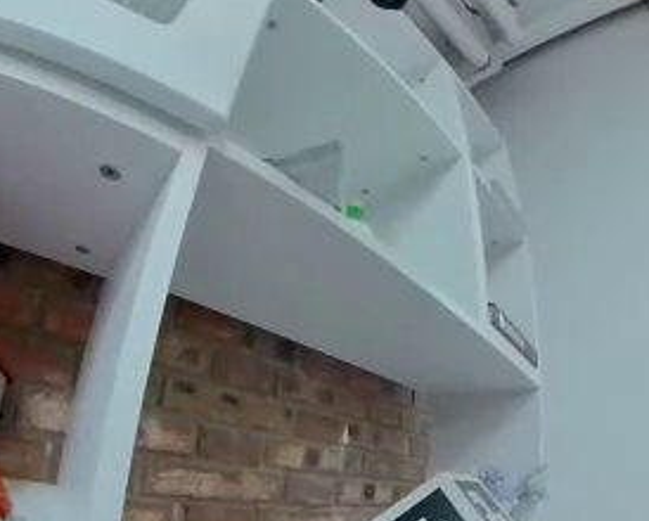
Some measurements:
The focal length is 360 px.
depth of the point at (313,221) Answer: I'd say 11.6 inches.
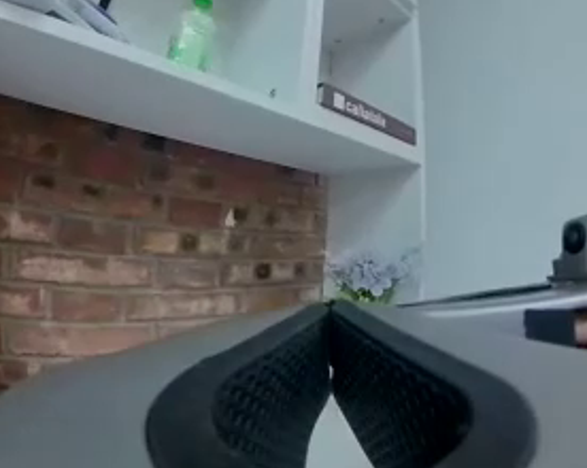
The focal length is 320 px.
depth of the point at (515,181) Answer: I'd say 27.4 inches.
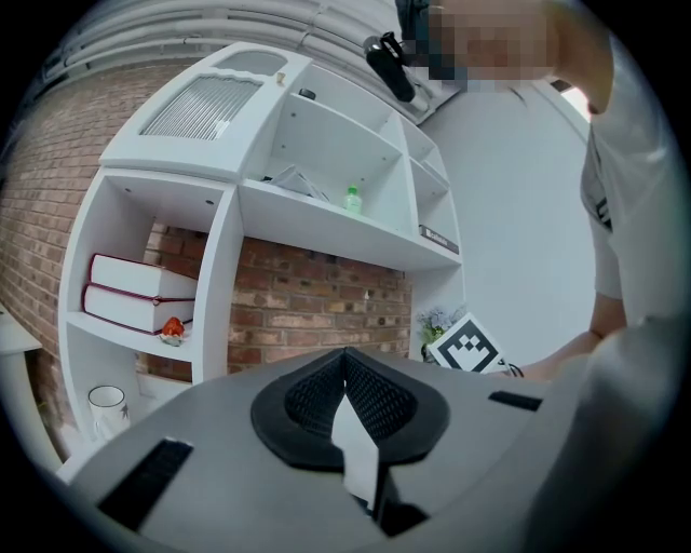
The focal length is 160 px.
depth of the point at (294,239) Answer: I'd say 17.0 inches.
